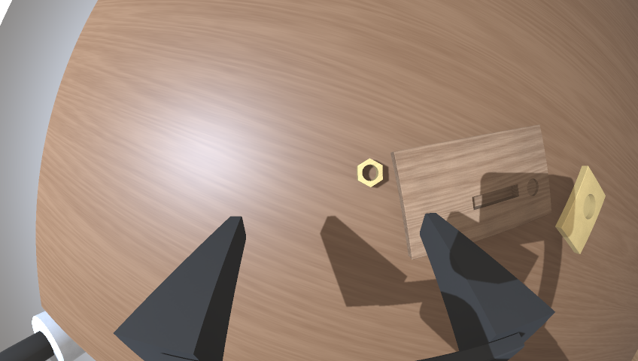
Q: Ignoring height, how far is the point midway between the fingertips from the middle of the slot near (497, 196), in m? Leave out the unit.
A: 0.12
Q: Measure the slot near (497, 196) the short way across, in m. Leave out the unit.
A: 0.01
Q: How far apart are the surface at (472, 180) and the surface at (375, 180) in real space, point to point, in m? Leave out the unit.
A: 0.07
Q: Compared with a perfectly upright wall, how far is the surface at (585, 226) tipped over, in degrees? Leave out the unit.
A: 90
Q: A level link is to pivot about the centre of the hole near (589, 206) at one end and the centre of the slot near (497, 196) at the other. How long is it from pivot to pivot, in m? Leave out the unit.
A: 0.13
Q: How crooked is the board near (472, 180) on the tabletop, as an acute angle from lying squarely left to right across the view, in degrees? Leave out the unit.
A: 12
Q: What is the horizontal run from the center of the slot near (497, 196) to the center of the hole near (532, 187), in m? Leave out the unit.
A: 0.04
